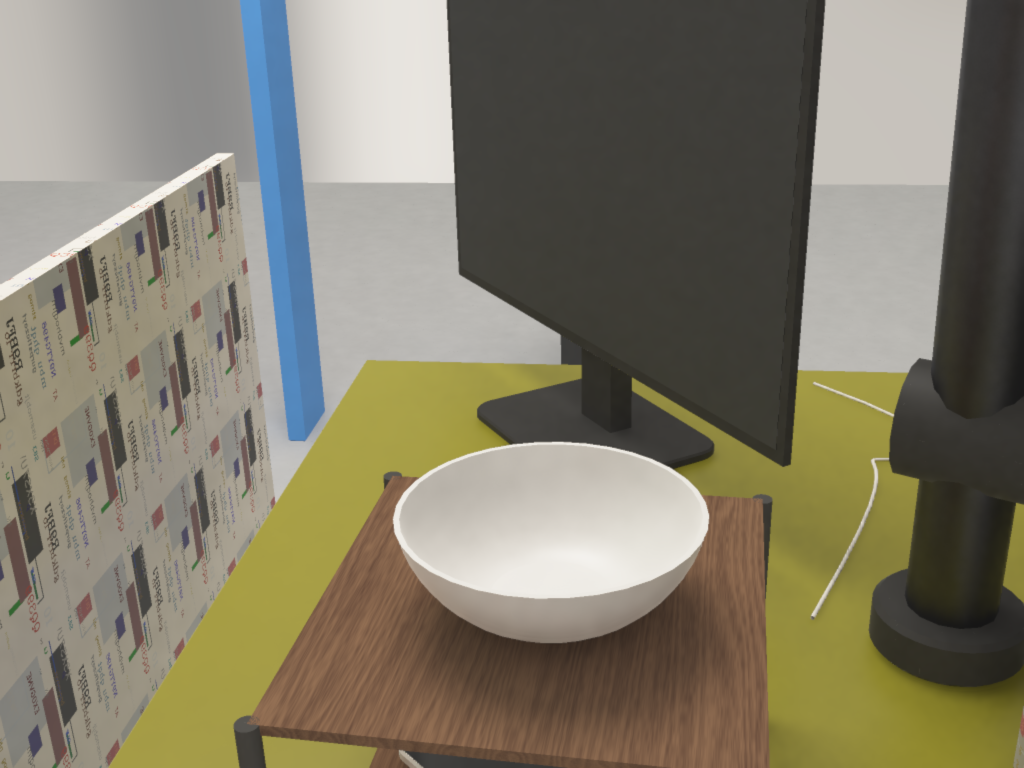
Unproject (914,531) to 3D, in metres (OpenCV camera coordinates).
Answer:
(0.283, 0.104, 0.830)

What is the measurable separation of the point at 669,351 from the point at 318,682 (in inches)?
21.52

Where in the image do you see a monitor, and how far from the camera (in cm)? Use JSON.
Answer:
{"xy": [642, 207], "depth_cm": 102.6}

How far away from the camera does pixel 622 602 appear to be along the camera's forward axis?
547 mm

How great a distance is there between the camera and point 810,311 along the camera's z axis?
11.751 feet

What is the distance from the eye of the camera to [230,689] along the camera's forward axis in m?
0.833

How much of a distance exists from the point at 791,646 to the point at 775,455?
0.152 metres

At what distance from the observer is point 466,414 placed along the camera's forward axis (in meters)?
1.253

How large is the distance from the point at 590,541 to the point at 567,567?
0.90 inches

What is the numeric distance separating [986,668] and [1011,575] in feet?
0.530

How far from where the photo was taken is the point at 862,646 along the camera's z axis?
86.0cm

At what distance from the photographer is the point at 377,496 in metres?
1.090

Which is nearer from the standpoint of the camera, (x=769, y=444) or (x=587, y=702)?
(x=587, y=702)

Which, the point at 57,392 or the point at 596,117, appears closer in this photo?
the point at 57,392

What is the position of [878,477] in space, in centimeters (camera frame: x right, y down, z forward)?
(34.2, 8.7, 109.9)

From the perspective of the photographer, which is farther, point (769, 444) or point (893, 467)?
point (769, 444)

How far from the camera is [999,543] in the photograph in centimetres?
79.6

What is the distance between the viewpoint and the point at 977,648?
0.800 m
